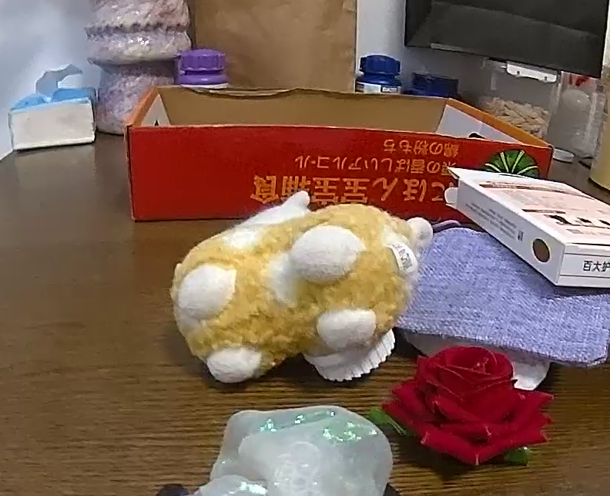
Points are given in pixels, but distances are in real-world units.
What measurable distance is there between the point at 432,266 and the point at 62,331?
0.188 meters

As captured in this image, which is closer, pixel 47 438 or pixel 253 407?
pixel 47 438

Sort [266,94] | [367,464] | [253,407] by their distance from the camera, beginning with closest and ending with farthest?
[367,464]
[253,407]
[266,94]

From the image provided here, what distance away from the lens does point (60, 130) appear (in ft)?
2.055

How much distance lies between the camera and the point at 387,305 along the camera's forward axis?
205 mm

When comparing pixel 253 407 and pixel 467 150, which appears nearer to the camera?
pixel 253 407

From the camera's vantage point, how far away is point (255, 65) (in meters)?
0.704

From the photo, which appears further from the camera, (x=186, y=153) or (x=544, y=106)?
(x=544, y=106)

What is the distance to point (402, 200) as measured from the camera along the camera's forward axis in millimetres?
428

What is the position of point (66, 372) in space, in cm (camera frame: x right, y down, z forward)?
(-10.6, 5.3, 23.5)

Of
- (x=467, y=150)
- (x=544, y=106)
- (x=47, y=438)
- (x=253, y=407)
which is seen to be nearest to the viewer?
(x=47, y=438)

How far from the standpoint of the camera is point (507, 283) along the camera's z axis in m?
0.256

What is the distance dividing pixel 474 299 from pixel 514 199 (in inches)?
3.16

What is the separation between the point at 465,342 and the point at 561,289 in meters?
0.058

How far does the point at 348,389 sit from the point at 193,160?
215 mm

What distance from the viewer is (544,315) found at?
0.232 metres

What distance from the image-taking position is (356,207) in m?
0.211

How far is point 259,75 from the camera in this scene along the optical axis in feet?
2.324

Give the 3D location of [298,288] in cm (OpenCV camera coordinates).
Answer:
(-0.2, 1.4, 20.4)

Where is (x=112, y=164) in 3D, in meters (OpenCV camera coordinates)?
(-0.192, -0.089, 0.555)

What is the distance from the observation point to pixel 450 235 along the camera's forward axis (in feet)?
1.021

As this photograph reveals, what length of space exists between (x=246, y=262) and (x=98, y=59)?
0.531m

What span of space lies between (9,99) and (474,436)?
80.2 cm
